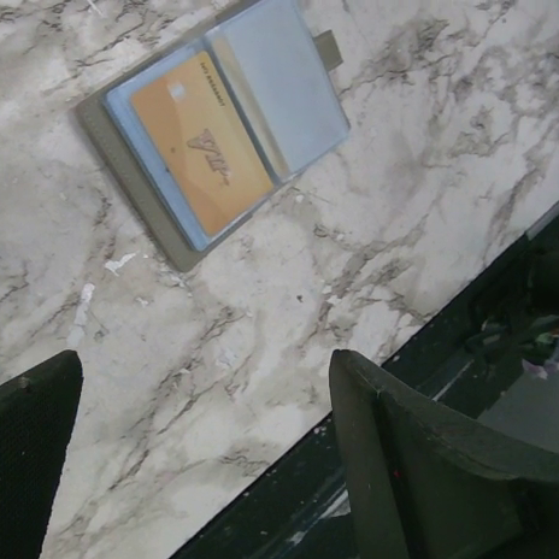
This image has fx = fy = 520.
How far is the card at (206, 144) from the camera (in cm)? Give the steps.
Real size ~ 8.5 cm
Edges: (166, 74), (245, 210)
Size in pixels = sqrt((245 - 166)**2 + (210 - 74)**2) = 157 px
Distance from the camera = focal length * real size / size in pixels = 520 * 8.5 / 157 = 28.2 cm
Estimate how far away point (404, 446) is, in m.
0.090
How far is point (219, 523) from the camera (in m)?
0.340
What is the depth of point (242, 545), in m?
0.353
